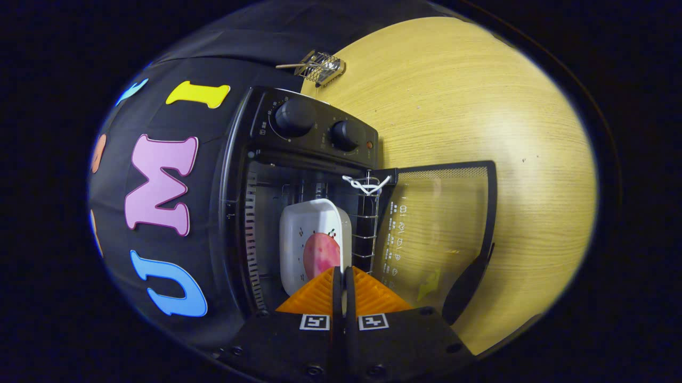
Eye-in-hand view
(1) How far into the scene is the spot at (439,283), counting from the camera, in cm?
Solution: 16.4 cm.
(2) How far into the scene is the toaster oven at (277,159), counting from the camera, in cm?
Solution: 13.3 cm.
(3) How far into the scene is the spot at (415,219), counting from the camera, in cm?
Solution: 19.8 cm.
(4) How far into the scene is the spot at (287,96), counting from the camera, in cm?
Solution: 12.9 cm.
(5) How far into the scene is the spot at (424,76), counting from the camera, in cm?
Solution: 17.5 cm.
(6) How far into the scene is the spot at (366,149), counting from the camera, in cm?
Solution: 19.7 cm.
